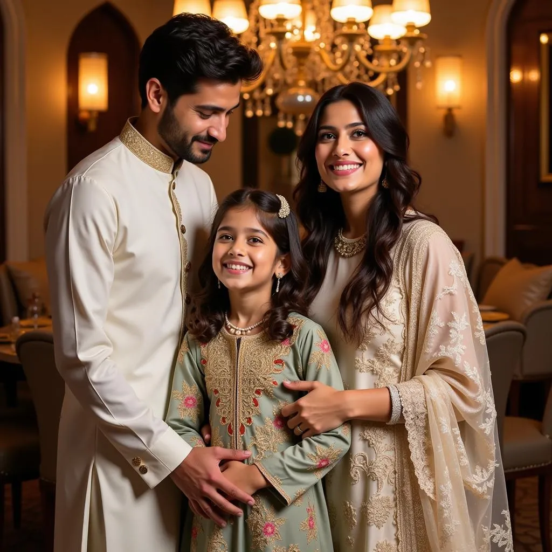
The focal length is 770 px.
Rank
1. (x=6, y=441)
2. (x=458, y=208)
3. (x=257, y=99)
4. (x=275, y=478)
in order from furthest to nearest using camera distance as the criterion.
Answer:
(x=458, y=208) → (x=257, y=99) → (x=6, y=441) → (x=275, y=478)

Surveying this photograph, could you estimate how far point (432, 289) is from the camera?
183 cm

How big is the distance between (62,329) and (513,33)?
5.29 meters

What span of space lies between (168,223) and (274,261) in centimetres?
28

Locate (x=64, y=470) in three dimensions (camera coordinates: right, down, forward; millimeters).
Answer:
(-510, 470, 1873)

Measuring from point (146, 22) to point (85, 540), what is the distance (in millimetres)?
5915

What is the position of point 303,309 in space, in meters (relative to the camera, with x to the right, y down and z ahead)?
(0.07, 0.08, 1.93)

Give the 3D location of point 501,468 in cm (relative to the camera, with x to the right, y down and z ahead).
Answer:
(60, 51, 204)

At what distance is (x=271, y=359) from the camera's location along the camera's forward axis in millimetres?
1832

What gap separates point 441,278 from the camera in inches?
72.0

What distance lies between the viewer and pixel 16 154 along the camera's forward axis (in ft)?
18.6

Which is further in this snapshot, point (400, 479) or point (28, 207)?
point (28, 207)

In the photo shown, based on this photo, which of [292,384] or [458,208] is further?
[458,208]

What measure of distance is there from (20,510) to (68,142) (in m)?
3.39

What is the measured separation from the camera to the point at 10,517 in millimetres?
3967

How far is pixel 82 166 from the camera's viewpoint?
178cm

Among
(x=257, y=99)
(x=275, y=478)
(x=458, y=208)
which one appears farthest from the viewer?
(x=458, y=208)

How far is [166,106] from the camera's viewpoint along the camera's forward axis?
184 centimetres

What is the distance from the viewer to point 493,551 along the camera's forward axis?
2.00 m

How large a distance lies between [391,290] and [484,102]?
473 centimetres

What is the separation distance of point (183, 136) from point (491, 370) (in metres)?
1.70

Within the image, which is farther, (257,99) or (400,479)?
(257,99)

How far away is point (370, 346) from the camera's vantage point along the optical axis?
189 cm
